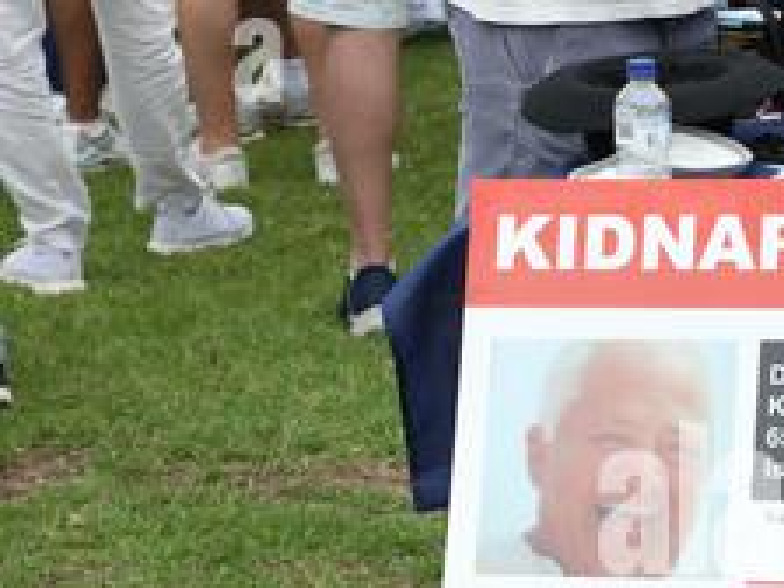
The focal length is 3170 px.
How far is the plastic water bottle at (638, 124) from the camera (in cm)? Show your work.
Opposite edges: (642, 56), (641, 177)
Physical size ≈ 18.5 cm
Size in the image = √((642 − 641)² + (177 − 56)²) = 121 px
Depth = focal length × physical size ÷ size in the image = 3170 × 18.5 ÷ 121 = 484.7 cm
